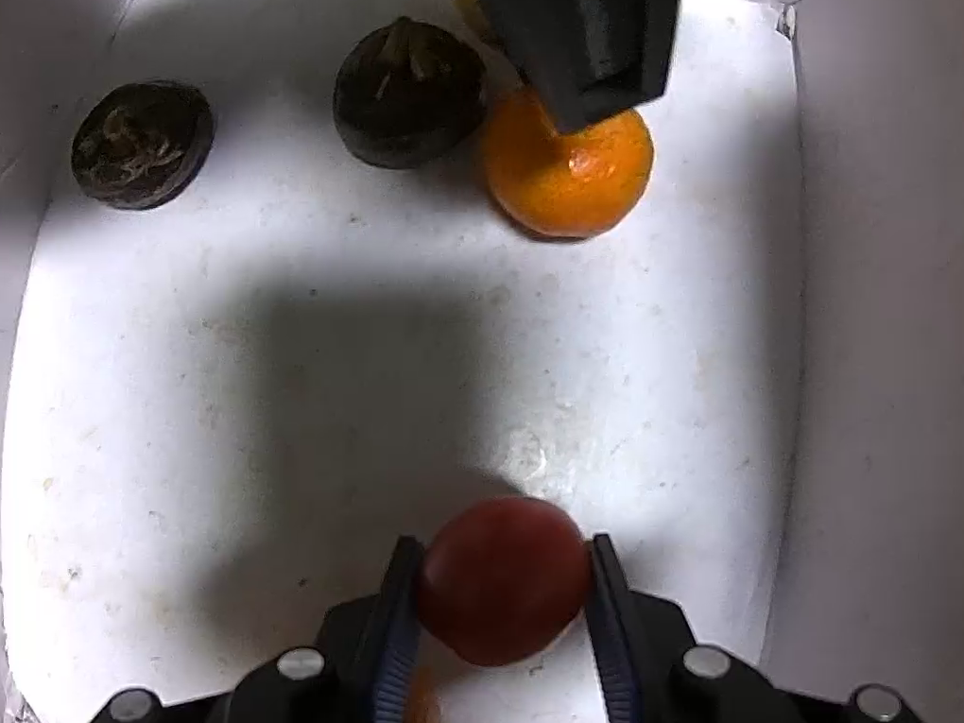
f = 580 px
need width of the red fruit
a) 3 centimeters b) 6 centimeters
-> a
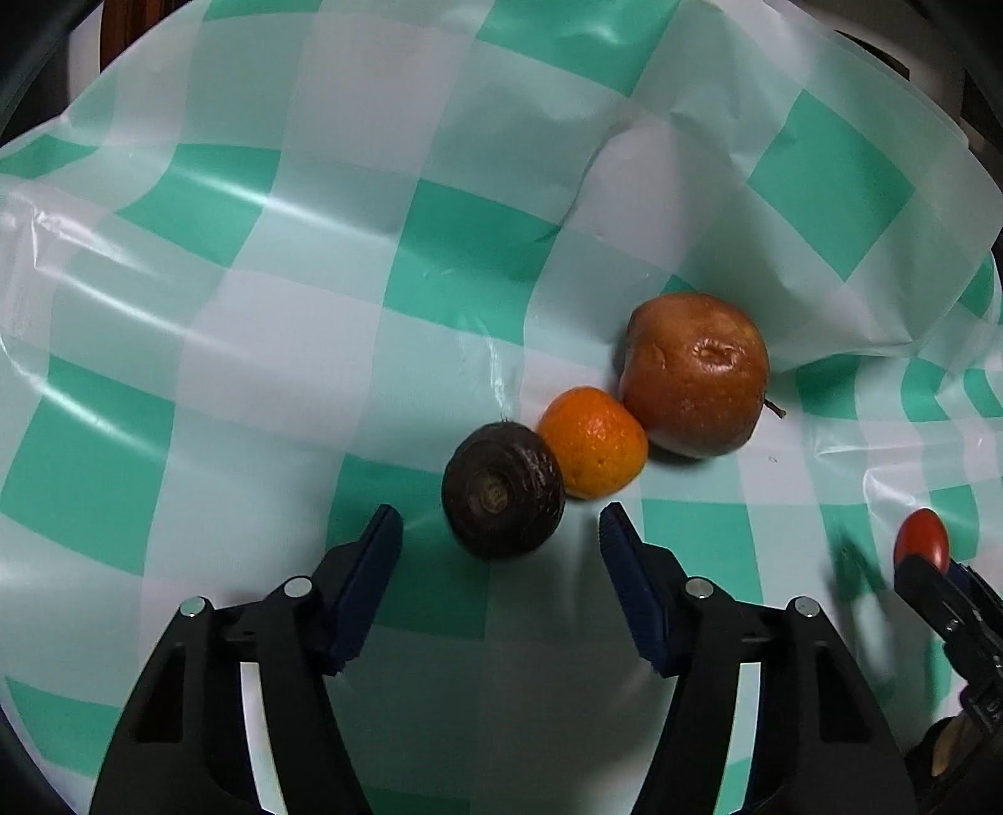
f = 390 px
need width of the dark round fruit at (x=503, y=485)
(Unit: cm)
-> 4 centimeters
